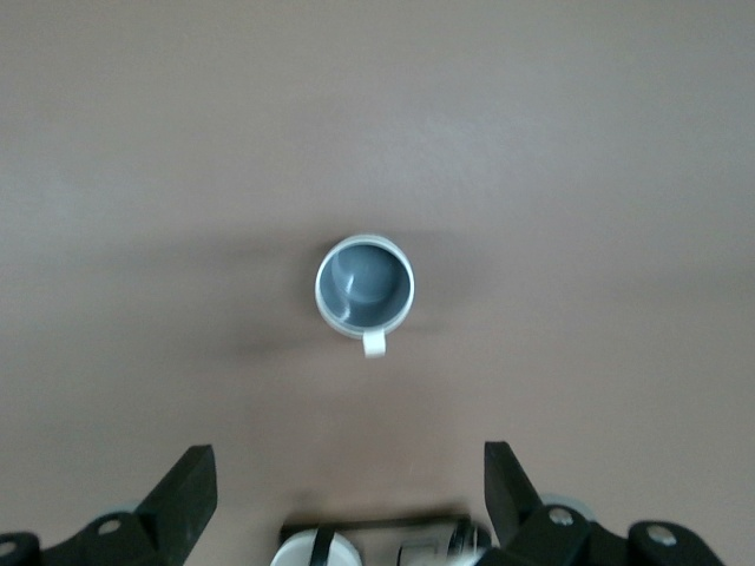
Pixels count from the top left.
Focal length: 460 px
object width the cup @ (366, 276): 9.2cm
